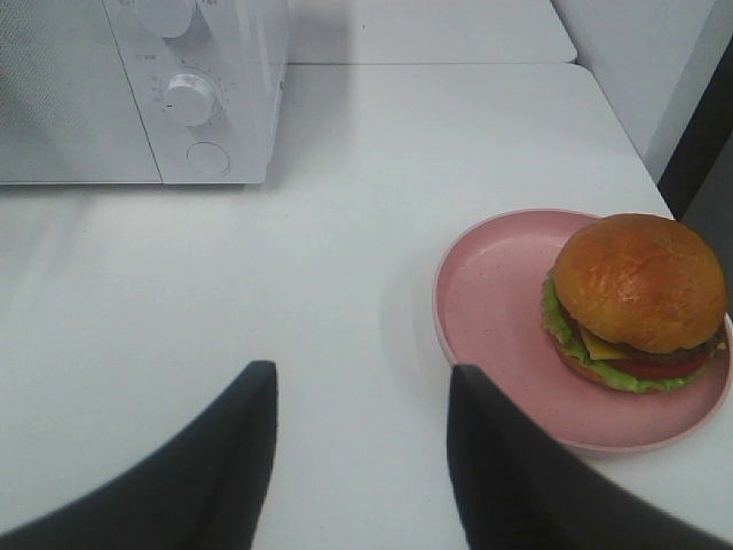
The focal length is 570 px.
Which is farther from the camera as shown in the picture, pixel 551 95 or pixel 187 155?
pixel 551 95

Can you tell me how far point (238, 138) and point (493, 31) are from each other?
41.4 centimetres

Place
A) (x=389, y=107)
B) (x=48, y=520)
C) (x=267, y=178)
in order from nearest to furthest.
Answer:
(x=48, y=520)
(x=267, y=178)
(x=389, y=107)

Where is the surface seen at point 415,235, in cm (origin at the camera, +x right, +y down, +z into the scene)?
(4.2, -1.5, 49.7)

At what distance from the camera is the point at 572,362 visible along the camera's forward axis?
0.380 metres

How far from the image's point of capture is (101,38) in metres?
0.419

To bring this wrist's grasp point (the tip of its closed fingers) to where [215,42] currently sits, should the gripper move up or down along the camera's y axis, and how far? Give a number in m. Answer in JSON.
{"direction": "up", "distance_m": 0.186}

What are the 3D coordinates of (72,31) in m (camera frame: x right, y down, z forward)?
(-0.211, -0.159, 0.415)

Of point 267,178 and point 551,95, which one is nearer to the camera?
point 267,178

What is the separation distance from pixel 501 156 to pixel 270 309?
279mm

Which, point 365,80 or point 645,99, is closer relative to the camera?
point 645,99

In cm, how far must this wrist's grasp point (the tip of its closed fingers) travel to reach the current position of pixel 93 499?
6.1

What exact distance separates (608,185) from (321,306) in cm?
29.6

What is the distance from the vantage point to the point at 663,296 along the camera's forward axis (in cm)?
33.2

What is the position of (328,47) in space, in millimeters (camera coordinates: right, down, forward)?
(-49, -256, 717)

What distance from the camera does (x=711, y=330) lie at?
0.340 metres

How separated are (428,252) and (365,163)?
0.431 ft

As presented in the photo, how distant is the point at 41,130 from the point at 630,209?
1.664 feet

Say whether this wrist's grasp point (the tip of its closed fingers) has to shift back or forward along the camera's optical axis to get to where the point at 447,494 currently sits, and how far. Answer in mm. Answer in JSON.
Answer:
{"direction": "forward", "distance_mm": 229}

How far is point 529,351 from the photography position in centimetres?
40.5

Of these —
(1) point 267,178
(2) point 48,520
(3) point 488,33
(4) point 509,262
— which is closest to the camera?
(2) point 48,520

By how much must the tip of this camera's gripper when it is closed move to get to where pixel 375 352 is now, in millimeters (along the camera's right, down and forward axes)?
(5, 41, 298)

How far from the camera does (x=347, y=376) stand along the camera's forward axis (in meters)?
0.405

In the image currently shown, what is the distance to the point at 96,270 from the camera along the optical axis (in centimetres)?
47.4

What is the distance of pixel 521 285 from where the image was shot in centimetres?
43.9

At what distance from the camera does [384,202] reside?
527 mm

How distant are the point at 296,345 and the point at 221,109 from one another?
0.200 meters
